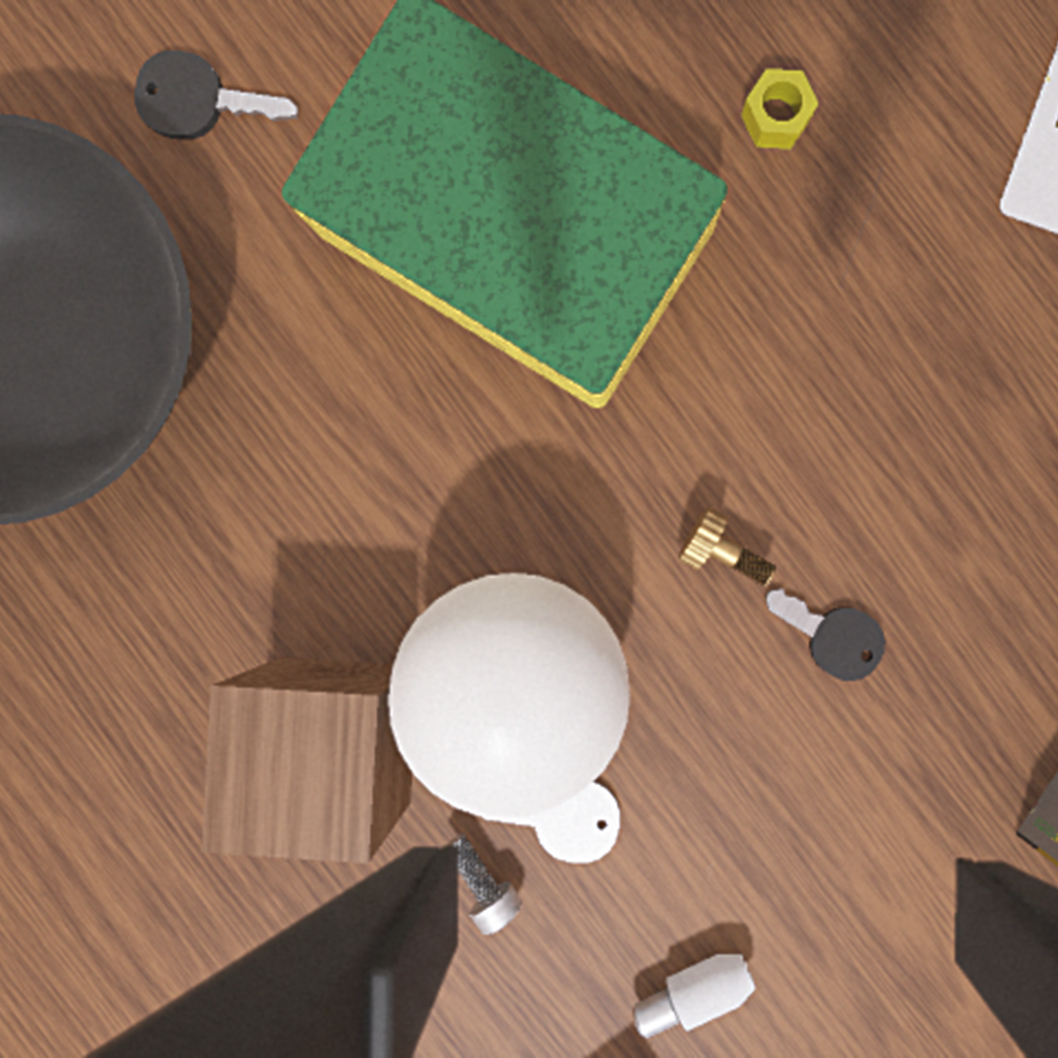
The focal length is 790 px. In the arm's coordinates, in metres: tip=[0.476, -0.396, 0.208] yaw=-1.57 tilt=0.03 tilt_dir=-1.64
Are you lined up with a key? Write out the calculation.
Key: pixel (576, 825)
Spot straight below the gripper: (646, 678)
Error right in the picture ~ -0.022 m
Error up in the picture ~ -0.047 m
Picture right, in the arm's axes = (cos(yaw), sin(yaw)) = (cos(-1.57), sin(-1.57)) = (0.001, -1.000)
Picture up, in the arm's axes = (-sin(yaw), cos(yaw)) = (1.000, 0.001)
Move = error right * picture right + error up * picture up = -0.022 * (0.001, -1.000) + (-0.047) * (1.000, 0.001) = (-0.047, 0.022) m
Goal = tip + move = (0.476, -0.396) + (-0.047, 0.022) = (0.429, -0.374) m
Length of the move = sqrt((-0.047)**2 + 0.022**2) = 0.052 m
Lined up (within 0.02 m)? 0.052 >= 0.02, so no
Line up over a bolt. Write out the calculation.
Bolt: pixel (721, 549)
Spot straight below the gripper: (646, 678)
Error right in the picture ~ 0.022 m
Error up in the picture ~ 0.043 m
Picture right, in the arm's axes = (cos(yaw), sin(yaw)) = (cos(-1.57), sin(-1.57)) = (0.001, -1.000)
Picture up, in the arm's axes = (-sin(yaw), cos(yaw)) = (1.000, 0.001)
Move = error right * picture right + error up * picture up = 0.022 * (0.001, -1.000) + 0.043 * (1.000, 0.001) = (0.043, -0.022) m
Goal = tip + move = (0.476, -0.396) + (0.043, -0.022) = (0.519, -0.418) m
Length of the move = sqrt(0.043**2 + (-0.022)**2) = 0.048 m
Lined up before the move (within 0.02 m)? 0.048 >= 0.02, so no
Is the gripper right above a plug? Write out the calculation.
Plug: pixel (695, 995)
Spot straight below the gripper: (646, 678)
Error right in the picture ~ 0.016 m
Error up in the picture ~ -0.094 m
Picture right, in the arm's axes = (cos(yaw), sin(yaw)) = (cos(-1.57), sin(-1.57)) = (0.001, -1.000)
Picture up, in the arm's axes = (-sin(yaw), cos(yaw)) = (1.000, 0.001)
Move = error right * picture right + error up * picture up = 0.016 * (0.001, -1.000) + (-0.094) * (1.000, 0.001) = (-0.094, -0.016) m
Goal = tip + move = (0.476, -0.396) + (-0.094, -0.016) = (0.382, -0.412) m
Length of the move = sqrt((-0.094)**2 + (-0.016)**2) = 0.095 m
Lined up (within 0.02 m)? 0.095 >= 0.02, so no
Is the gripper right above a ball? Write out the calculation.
Ball: pixel (510, 695)
Spot straight below the gripper: (646, 678)
Error right in the picture ~ -0.036 m
Error up in the picture ~ 0.009 m, after correcting for the viewing angle (in raw pixels, the point is below the landing spot)
Picture right, in the arm's axes = (cos(yaw), sin(yaw)) = (cos(-1.57), sin(-1.57)) = (0.001, -1.000)
Picture up, in the arm's axes = (-sin(yaw), cos(yaw)) = (1.000, 0.001)
Move = error right * picture right + error up * picture up = -0.036 * (0.001, -1.000) + 0.009 * (1.000, 0.001) = (0.009, 0.036) m
Goal = tip + move = (0.476, -0.396) + (0.009, 0.036) = (0.485, -0.360) m
Length of the move = sqrt(0.009**2 + 0.036**2) = 0.037 m
Lined up (within 0.02 m)? 0.037 >= 0.02, so no
